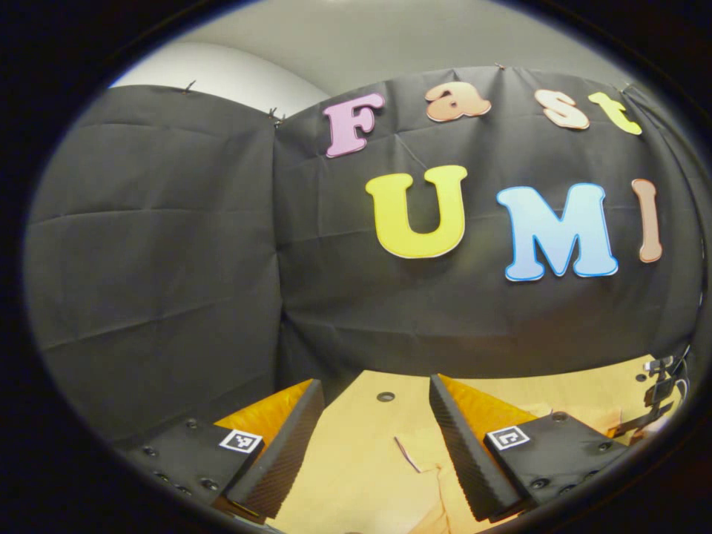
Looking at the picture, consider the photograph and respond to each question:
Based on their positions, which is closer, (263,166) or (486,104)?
(486,104)

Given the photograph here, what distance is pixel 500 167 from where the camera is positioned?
69.0cm

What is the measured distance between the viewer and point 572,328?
1.706 feet

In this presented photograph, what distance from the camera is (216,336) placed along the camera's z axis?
31.66 inches

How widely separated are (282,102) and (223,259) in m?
1.668

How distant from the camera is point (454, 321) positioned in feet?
2.426

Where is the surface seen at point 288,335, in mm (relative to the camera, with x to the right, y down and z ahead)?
(-351, 394, 1132)

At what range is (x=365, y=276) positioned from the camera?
3.011ft

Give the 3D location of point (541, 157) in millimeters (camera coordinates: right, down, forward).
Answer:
(679, -478, 595)

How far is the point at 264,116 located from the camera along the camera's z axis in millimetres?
1268

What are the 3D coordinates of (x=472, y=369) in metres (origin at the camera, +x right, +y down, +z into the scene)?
(0.411, 0.421, 0.705)

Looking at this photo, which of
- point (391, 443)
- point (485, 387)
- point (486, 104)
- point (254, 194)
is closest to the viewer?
point (391, 443)

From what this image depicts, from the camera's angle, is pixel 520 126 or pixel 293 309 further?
pixel 293 309

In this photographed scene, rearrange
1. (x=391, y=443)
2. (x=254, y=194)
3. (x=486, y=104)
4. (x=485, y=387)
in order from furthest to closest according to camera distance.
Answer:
(x=254, y=194)
(x=486, y=104)
(x=485, y=387)
(x=391, y=443)

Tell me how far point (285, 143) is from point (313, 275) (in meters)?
0.974

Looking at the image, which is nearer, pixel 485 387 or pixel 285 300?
pixel 485 387

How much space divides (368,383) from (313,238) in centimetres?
73.6

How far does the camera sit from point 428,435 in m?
0.446

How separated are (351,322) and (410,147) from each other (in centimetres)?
88.9

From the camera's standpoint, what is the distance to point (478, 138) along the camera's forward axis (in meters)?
0.742

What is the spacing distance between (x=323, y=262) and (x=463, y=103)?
3.576ft

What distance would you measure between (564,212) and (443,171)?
49.1 centimetres

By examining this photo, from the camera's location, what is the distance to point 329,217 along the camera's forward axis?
1038mm
